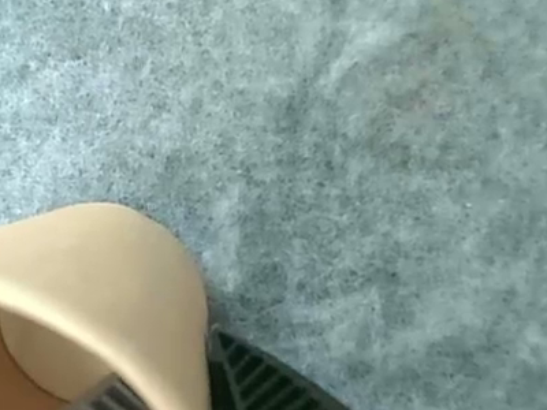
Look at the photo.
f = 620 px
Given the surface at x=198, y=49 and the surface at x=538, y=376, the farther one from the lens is the surface at x=198, y=49.
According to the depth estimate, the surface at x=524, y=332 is 13.8 centimetres from the camera.
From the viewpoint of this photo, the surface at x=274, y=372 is 10.8 centimetres away.
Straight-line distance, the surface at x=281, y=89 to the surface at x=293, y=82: 0.3 centimetres.
